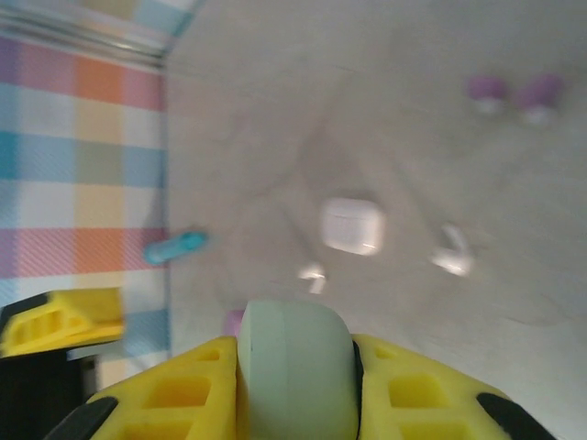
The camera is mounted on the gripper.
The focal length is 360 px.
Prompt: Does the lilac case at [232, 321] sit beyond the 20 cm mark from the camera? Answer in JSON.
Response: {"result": true}

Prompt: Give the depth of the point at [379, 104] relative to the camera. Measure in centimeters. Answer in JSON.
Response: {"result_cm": 29.6}

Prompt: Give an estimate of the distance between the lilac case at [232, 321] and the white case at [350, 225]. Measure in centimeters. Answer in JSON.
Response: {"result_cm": 23.9}

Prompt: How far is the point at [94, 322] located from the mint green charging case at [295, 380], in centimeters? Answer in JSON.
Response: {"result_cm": 13.1}

